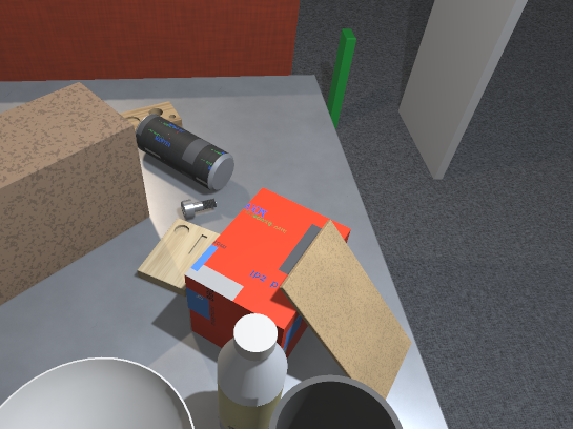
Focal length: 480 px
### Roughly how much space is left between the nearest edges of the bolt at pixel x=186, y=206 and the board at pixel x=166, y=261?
Approx. 0.9 cm

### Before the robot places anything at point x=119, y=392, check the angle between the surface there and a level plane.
Approx. 56°

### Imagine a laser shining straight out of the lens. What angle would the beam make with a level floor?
Approx. 46°

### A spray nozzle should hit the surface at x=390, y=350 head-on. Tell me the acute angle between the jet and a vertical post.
Approx. 45°

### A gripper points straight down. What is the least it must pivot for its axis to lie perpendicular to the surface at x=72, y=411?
Approx. 53°

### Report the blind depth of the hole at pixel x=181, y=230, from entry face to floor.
Approx. 0.4 cm

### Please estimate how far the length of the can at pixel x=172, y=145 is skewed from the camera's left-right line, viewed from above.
Approx. 34°

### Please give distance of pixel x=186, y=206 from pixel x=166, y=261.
Approx. 8.1 cm

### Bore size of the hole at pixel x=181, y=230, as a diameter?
Approx. 1.8 cm

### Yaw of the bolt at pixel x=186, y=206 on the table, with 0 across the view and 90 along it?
Approx. 24°

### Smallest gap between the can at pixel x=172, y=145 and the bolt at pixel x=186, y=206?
Approx. 1.6 cm

